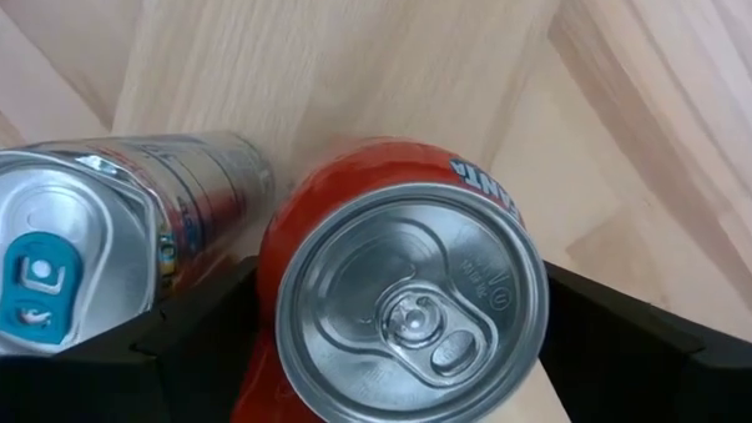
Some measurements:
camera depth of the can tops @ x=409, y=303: 8.4 cm.
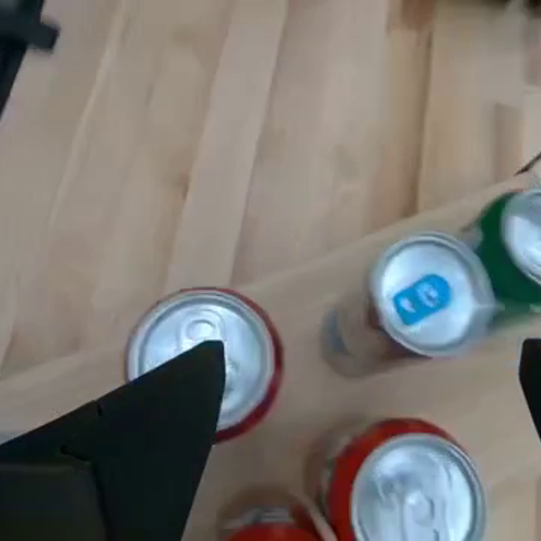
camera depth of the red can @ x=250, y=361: 18.7 cm.
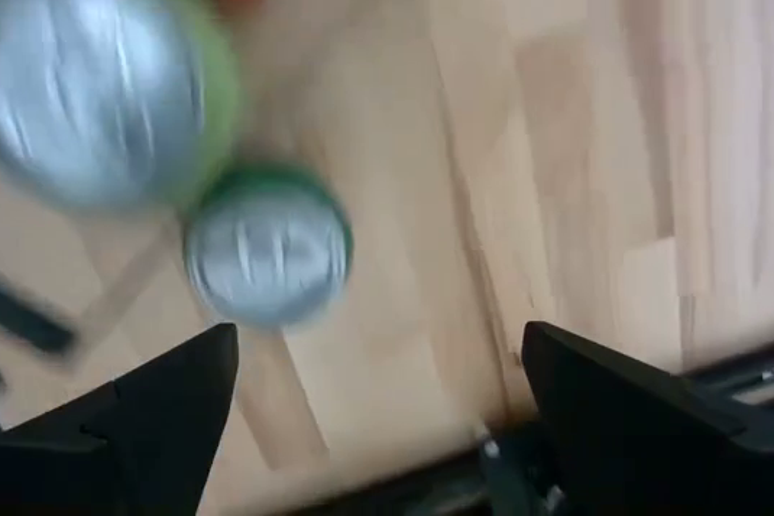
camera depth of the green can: 16.1 cm.
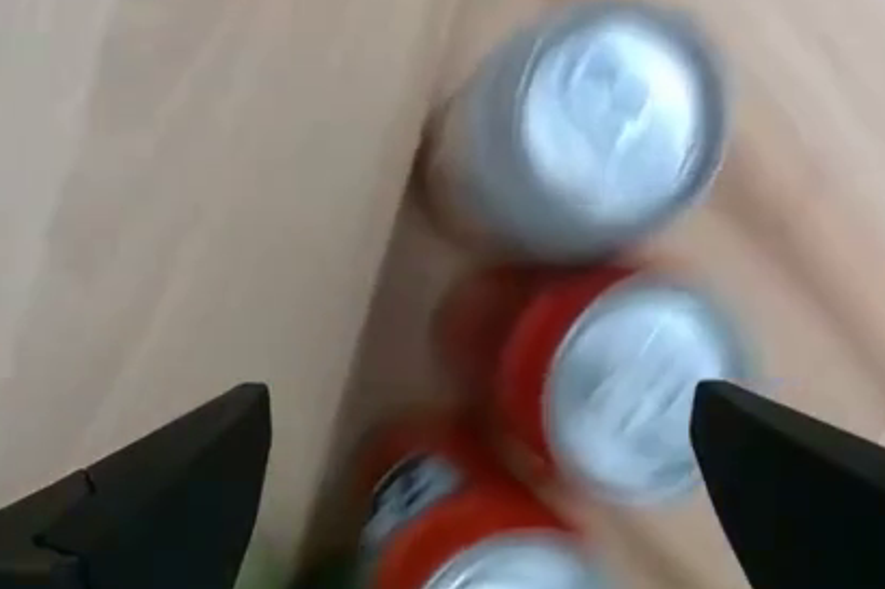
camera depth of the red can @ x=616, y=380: 16.7 cm.
